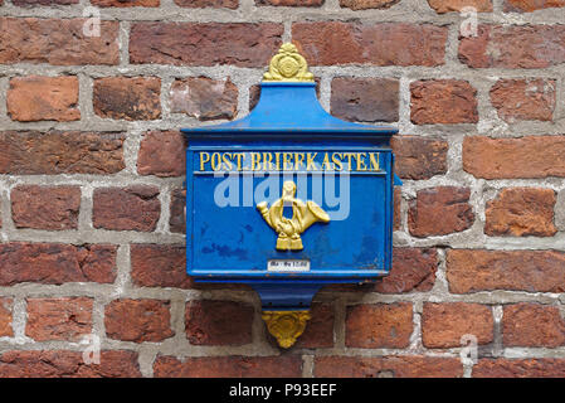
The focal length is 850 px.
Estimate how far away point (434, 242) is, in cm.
141.7
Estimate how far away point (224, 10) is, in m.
1.399
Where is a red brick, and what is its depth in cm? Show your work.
Position in the image: (204, 43)
Edges: (130, 43), (281, 42)
Apparent size = √((281 - 130)² + (43 - 42)²) = 151 px
True size ≈ 24.9 cm
Distance from the camera = focal length × true size / apparent size = 850 × 24.9 / 151 = 140.2 cm
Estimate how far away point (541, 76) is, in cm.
140.6
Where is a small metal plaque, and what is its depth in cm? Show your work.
Position in the image: (288, 266)
Edges: (267, 266), (308, 266)
Apparent size = 308 - 267 = 41 px
True size ≈ 6.3 cm
Distance from the camera = focal length × true size / apparent size = 850 × 6.3 / 41 = 130.6 cm
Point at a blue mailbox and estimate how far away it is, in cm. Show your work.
Position in the image: (288, 199)
Edges: (283, 345), (293, 45)
Apparent size = √((293 - 283)² + (345 - 45)²) = 300 px
True size ≈ 45.7 cm
Distance from the camera = focal length × true size / apparent size = 850 × 45.7 / 300 = 129.5 cm
